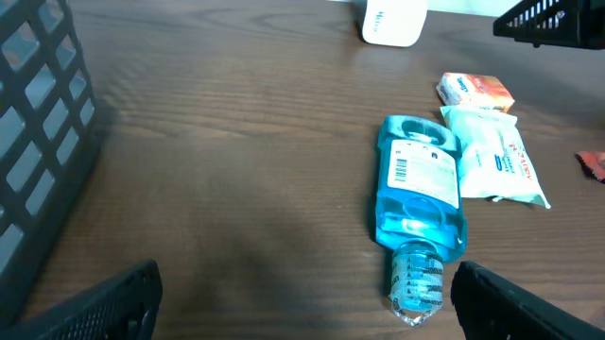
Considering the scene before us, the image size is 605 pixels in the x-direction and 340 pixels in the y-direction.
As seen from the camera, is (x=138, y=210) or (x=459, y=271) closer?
(x=459, y=271)

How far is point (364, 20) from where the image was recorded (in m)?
0.429

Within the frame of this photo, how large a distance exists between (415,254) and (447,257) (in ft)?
0.107

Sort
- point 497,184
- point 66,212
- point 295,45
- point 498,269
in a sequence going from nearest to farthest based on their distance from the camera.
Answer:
point 66,212
point 498,269
point 497,184
point 295,45

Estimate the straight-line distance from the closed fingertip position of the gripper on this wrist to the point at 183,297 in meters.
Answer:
0.131

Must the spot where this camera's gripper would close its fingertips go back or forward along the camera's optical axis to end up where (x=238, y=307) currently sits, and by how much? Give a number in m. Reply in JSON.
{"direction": "forward", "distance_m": 0.097}

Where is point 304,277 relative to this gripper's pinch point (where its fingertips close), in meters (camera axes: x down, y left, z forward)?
(0.040, -0.001, 0.115)

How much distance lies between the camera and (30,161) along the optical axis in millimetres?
159

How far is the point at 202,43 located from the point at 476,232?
1.204 feet

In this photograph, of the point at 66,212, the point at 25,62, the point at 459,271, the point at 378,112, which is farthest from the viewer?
the point at 378,112

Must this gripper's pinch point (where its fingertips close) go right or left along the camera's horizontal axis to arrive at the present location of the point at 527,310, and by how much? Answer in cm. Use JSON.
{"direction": "right", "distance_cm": 4.8}

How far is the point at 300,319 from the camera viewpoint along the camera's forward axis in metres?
0.193

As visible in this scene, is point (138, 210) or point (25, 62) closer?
point (25, 62)

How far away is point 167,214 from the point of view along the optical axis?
226 mm

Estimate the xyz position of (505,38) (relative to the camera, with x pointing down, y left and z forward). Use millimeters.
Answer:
(-230, -351, 530)

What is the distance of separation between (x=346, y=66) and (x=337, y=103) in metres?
0.081

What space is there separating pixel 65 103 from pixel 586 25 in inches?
16.09

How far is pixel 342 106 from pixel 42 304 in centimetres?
29.5

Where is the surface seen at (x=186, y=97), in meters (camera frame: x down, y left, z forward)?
(-0.074, 0.121, 0.314)

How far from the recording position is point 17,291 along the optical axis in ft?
0.542

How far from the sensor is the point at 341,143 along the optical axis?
30.2 centimetres

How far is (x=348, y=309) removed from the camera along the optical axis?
20.1 cm

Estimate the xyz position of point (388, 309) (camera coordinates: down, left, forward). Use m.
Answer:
(0.094, -0.056, 0.205)

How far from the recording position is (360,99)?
35.4 centimetres

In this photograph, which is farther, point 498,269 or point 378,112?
point 378,112

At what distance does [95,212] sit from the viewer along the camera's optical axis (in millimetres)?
219
